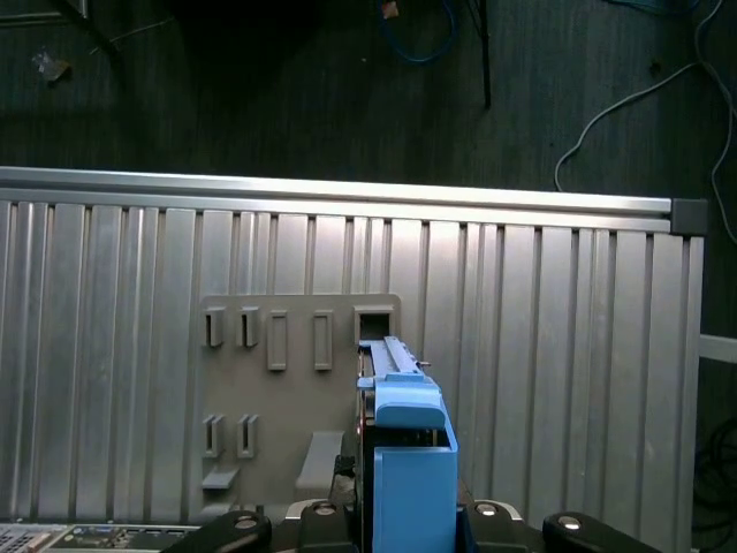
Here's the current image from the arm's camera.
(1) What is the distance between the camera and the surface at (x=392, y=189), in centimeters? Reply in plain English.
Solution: The depth of the surface at (x=392, y=189) is 47.7 cm.
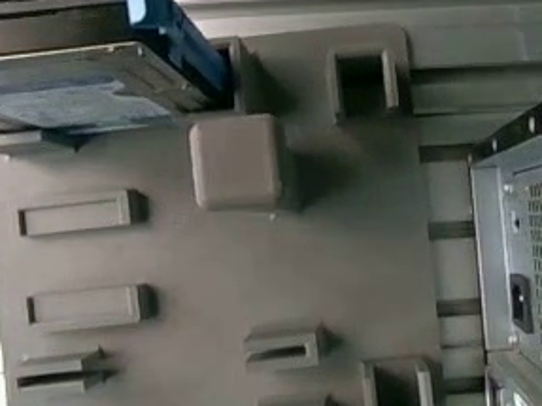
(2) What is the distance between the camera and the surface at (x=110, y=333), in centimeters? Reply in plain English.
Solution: The depth of the surface at (x=110, y=333) is 38.8 cm.
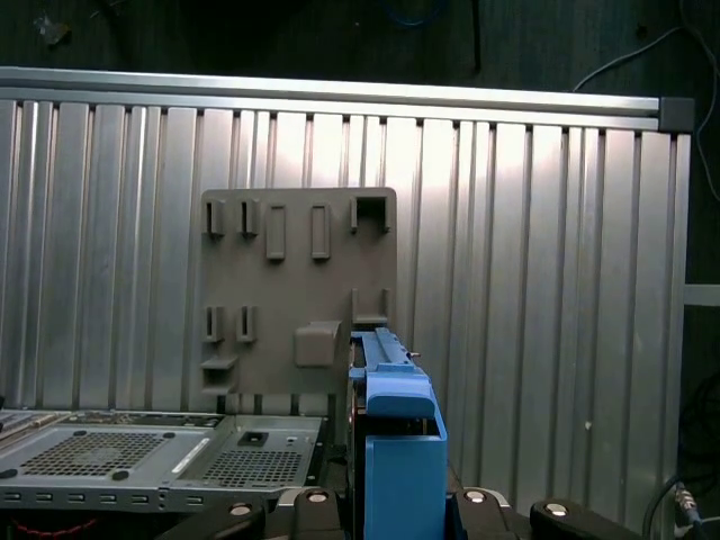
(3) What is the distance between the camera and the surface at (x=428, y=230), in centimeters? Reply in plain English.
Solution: The depth of the surface at (x=428, y=230) is 48.0 cm.
